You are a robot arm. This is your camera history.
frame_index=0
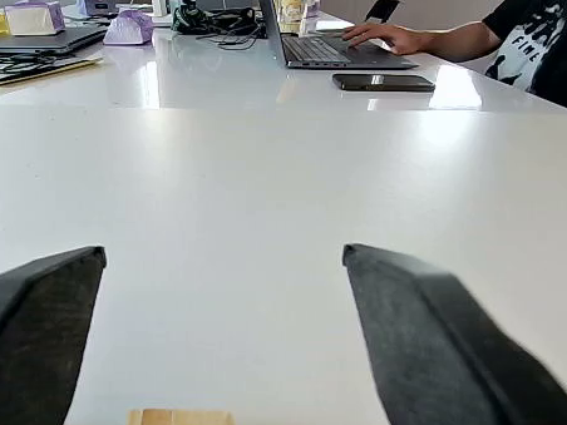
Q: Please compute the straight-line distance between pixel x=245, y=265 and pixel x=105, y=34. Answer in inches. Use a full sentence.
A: Pixel x=105, y=34 lies at a distance from pixel x=245, y=265 of about 32.4 inches.
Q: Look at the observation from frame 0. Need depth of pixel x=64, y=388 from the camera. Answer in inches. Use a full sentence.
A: Pixel x=64, y=388 sits 2.9 inches from the camera.
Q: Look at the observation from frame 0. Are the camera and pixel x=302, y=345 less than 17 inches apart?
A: Yes.
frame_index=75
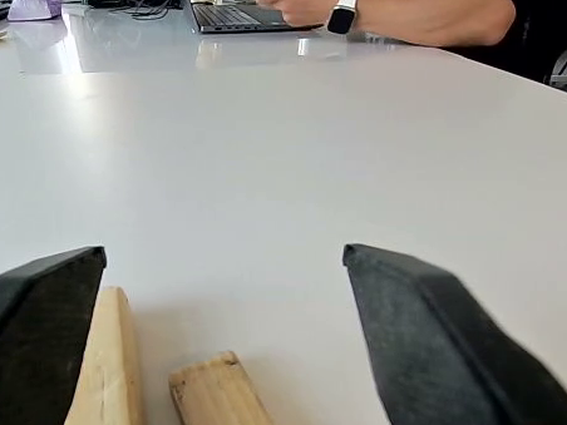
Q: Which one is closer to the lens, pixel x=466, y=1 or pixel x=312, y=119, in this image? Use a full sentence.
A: Comparing pixel x=466, y=1 and pixel x=312, y=119, the smaller distance from the camera belongs to pixel x=312, y=119.
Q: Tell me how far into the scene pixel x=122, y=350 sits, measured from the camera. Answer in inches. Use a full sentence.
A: The distance from the camera to pixel x=122, y=350 is 4.4 inches.
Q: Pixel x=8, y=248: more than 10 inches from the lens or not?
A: No.
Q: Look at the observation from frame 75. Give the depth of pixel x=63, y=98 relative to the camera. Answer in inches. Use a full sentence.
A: The camera is separated from pixel x=63, y=98 by 14.4 inches.
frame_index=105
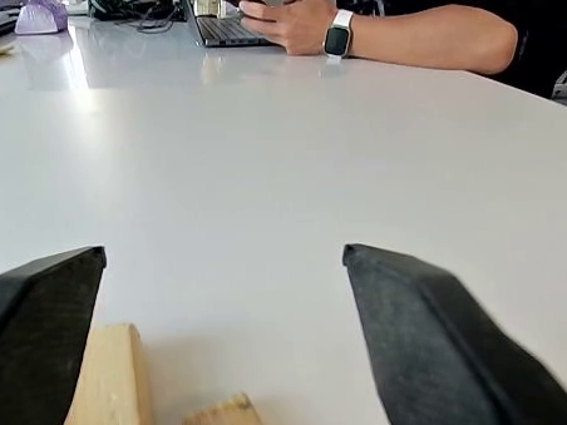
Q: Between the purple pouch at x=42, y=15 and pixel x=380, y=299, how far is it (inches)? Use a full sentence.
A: distance from pixel x=380, y=299 to the purple pouch at x=42, y=15 is roughly 37.7 inches
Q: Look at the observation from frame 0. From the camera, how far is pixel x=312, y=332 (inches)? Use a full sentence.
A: Pixel x=312, y=332 appears at a camera distance of 7.2 inches.
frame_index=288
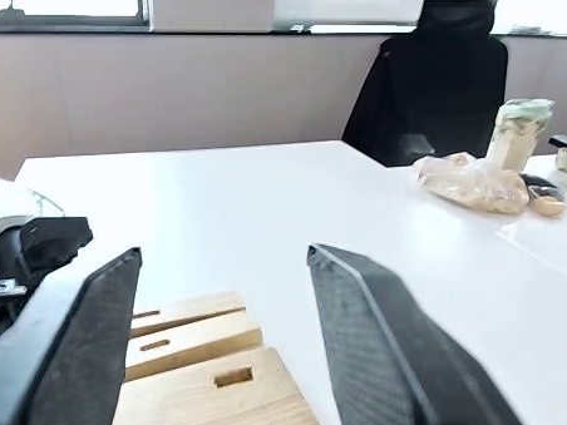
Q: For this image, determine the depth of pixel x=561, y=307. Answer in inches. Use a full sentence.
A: Looking through the camera, pixel x=561, y=307 is about 19.1 inches away.
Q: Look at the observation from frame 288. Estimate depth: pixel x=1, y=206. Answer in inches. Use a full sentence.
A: The distance from the camera to pixel x=1, y=206 comes out to 11.2 inches.
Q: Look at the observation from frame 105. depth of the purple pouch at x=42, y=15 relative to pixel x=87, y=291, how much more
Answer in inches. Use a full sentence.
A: The offset in depth of the purple pouch at x=42, y=15 relative to pixel x=87, y=291 is 26.6 inches.
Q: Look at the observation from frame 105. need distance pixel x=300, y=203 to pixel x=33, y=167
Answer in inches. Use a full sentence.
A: distance from pixel x=300, y=203 to pixel x=33, y=167 is roughly 8.0 inches
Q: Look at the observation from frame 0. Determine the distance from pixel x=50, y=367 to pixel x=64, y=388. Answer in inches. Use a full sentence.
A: As the crow flies, pixel x=50, y=367 to pixel x=64, y=388 is 0.4 inches.
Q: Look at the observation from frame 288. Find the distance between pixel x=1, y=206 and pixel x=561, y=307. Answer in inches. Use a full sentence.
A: Measured point to point, pixel x=1, y=206 and pixel x=561, y=307 are 23.5 inches apart.
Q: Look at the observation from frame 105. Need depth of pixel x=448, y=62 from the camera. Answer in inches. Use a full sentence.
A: The camera sees pixel x=448, y=62 at a depth of 23.5 inches.
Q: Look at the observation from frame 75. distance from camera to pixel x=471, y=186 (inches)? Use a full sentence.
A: The distance between the lens and pixel x=471, y=186 is 10.5 inches.
